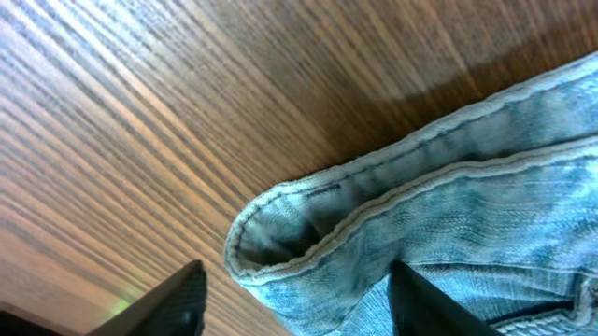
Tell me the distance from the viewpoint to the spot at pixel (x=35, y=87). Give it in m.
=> About 0.083 metres.
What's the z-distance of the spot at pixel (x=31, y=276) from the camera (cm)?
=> About 16.1 centimetres.
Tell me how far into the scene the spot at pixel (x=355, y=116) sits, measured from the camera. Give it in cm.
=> About 7.5 centimetres.
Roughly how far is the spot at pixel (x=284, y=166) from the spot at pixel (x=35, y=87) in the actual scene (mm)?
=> About 72 millimetres.
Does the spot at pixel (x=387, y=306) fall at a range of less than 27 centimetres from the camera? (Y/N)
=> Y.
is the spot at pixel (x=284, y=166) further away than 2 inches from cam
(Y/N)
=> Y.
